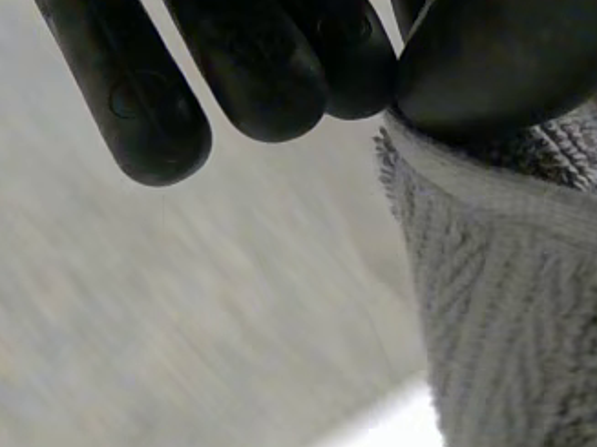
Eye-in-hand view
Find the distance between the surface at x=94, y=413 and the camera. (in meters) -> About 0.558 meters
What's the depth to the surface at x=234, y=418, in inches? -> About 23.5 inches
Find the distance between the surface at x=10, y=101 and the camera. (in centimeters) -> About 53.6 centimeters
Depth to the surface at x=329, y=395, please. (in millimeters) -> About 625 millimeters
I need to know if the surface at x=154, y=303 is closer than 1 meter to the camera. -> Yes
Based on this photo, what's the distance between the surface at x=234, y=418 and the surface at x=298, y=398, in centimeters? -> About 5.5 centimeters
